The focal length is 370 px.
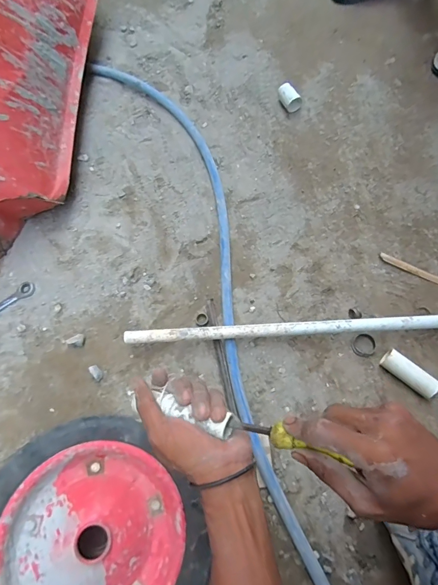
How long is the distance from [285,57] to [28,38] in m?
0.53

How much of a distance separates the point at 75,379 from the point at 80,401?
0.04 m

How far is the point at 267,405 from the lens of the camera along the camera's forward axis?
1.872 feet

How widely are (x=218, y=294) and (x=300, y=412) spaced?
0.23 metres

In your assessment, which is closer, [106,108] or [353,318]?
[353,318]

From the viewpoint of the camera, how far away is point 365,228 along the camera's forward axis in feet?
2.20

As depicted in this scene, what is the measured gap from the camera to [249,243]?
674 mm

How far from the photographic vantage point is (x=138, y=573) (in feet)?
1.53

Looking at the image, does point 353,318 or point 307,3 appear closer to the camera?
point 353,318

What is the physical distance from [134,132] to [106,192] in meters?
0.15

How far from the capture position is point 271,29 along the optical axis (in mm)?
868

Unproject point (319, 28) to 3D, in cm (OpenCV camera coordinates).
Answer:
(23.3, -61.1, 85.6)

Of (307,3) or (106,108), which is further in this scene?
(307,3)

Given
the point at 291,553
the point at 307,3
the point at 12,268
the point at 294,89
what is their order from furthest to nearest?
the point at 307,3, the point at 294,89, the point at 12,268, the point at 291,553

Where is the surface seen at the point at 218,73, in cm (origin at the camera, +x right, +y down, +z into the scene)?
(-0.1, -48.8, 82.4)

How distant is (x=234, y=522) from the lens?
305mm

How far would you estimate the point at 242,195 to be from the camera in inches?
27.86

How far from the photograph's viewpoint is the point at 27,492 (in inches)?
18.29

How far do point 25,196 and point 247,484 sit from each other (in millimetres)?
570

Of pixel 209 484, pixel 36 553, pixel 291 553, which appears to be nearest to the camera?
pixel 209 484

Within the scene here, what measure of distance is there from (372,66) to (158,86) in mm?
470

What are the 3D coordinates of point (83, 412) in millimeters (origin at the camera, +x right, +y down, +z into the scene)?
(-214, 189, 580)

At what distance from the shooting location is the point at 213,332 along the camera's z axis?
1.898 ft
